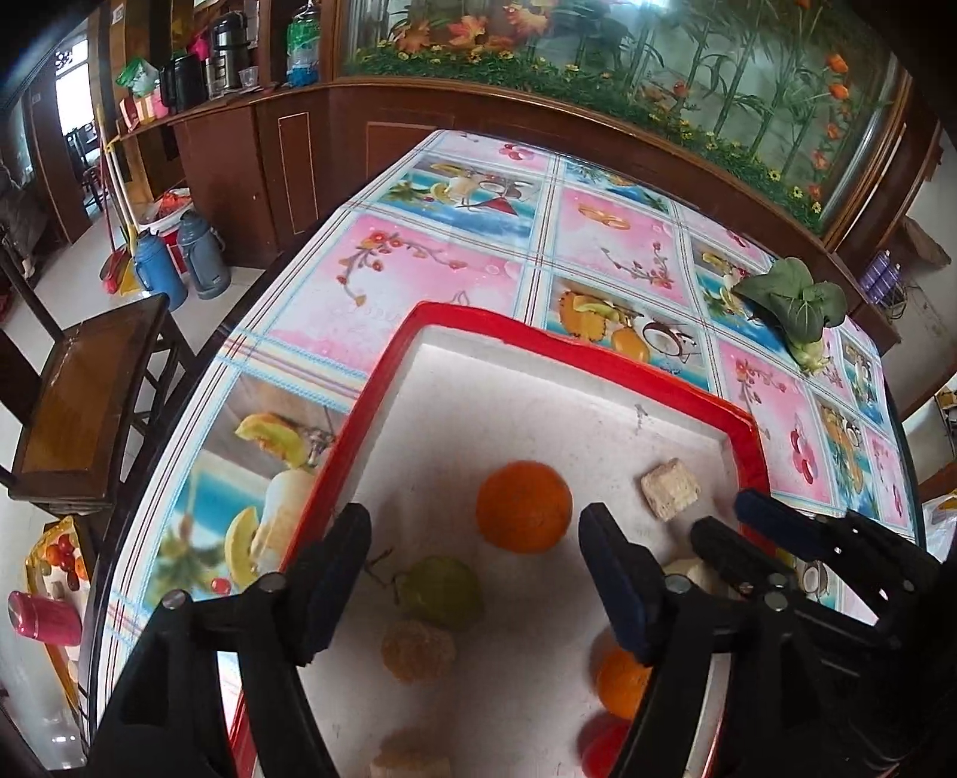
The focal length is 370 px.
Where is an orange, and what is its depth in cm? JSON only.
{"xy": [522, 506], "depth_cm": 12.4}
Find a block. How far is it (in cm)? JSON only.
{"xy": [670, 497], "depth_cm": 14.7}
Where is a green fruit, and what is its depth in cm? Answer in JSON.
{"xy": [443, 593], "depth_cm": 11.2}
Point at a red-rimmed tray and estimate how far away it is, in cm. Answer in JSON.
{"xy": [539, 339], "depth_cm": 16.8}
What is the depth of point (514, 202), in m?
0.284
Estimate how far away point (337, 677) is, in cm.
10.5
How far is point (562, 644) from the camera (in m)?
0.123
